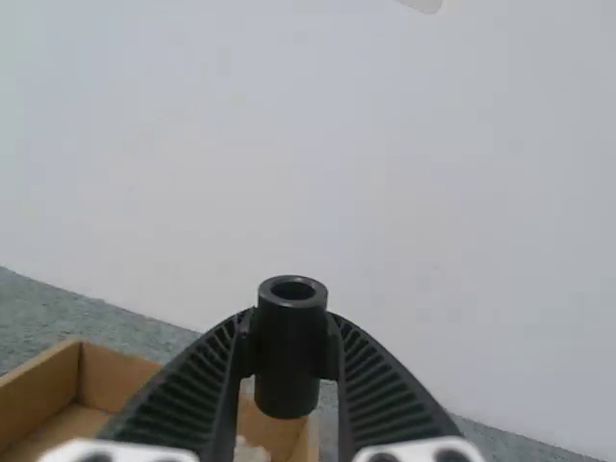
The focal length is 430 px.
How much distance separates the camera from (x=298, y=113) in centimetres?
44.7

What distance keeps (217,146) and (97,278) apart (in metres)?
0.211

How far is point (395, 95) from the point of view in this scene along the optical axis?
1.435 ft

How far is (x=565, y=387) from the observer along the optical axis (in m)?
0.496

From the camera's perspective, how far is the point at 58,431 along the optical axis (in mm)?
317

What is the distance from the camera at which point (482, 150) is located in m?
0.441

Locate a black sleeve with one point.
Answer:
(291, 299)

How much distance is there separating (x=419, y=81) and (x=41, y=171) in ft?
1.387

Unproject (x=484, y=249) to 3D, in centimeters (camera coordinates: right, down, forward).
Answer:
(17.9, 1.9, 46.4)

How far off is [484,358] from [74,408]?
41.1cm

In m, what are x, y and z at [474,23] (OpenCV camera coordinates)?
(0.151, -0.200, 0.418)

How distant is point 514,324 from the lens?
0.483 metres

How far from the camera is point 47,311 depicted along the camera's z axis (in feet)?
1.486

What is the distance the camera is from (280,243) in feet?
1.547

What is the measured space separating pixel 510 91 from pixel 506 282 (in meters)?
0.198
